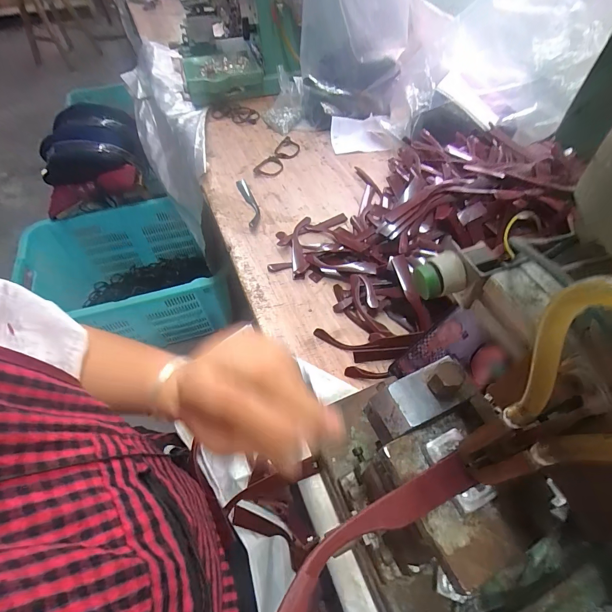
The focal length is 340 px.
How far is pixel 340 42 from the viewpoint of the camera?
0.791 metres

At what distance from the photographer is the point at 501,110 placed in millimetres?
719

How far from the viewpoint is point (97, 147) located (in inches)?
51.21

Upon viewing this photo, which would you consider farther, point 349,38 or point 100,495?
point 349,38

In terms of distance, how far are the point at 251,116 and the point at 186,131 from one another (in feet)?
0.592

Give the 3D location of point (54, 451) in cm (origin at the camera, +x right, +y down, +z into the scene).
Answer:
(-16.7, 9.7, 22.3)

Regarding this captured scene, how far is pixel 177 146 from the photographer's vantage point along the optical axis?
1.257m

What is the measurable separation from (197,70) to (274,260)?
30.35 inches

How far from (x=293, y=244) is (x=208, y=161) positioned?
1.144 feet

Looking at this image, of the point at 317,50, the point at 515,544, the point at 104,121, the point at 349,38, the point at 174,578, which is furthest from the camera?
the point at 104,121

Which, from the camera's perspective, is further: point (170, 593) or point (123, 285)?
point (123, 285)

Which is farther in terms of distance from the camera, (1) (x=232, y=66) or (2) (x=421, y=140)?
(1) (x=232, y=66)

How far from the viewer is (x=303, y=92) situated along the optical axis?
914 mm

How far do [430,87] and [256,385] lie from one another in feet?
2.585

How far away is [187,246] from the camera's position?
68.84 inches

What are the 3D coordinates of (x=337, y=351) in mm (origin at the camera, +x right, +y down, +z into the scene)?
(46, 66, 487)

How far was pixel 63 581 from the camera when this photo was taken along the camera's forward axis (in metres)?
0.162

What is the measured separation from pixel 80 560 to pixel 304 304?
40.6 cm

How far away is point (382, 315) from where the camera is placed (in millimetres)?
523

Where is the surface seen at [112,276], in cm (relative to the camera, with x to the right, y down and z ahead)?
(-98.3, -15.2, 170.8)

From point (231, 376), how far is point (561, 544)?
1.160 ft

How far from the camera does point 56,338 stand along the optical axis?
0.321 meters

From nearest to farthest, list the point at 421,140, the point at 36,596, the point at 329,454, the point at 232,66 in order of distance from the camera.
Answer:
the point at 36,596 < the point at 329,454 < the point at 421,140 < the point at 232,66
